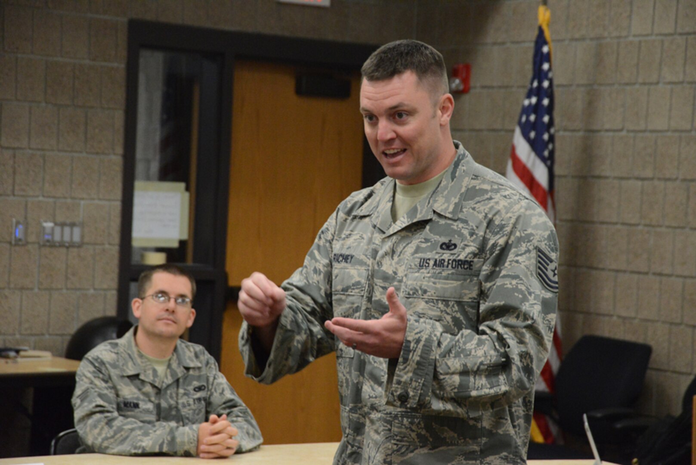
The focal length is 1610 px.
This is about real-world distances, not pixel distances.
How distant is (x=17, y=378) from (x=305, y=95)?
10.5 ft

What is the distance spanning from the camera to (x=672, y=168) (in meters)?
7.44

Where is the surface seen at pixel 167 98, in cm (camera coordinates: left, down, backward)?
(99, -74, -886)

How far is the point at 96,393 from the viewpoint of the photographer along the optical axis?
5.08 m

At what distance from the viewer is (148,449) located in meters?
4.74

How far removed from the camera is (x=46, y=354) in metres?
7.73

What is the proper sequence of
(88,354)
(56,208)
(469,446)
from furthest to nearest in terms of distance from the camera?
1. (56,208)
2. (88,354)
3. (469,446)

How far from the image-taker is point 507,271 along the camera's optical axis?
2818 millimetres

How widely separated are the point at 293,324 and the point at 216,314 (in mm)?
5845

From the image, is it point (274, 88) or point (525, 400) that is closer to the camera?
point (525, 400)

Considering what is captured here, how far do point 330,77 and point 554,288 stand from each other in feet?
22.3

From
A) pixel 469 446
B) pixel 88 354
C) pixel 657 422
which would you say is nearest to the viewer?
pixel 469 446

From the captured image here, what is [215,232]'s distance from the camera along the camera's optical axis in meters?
8.94

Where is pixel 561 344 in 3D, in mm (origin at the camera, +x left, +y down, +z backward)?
(-1106, 579, -8306)

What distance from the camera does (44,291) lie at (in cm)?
812

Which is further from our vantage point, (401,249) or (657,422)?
(657,422)

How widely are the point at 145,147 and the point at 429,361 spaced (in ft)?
20.4

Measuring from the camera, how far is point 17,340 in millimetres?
8008

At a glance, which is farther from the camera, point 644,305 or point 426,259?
point 644,305

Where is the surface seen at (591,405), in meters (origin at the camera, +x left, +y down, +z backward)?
(-1.13, 0.80, -7.46)

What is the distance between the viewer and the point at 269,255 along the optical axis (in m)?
9.31

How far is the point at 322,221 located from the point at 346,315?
6330 millimetres

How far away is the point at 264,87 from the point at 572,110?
6.47 ft
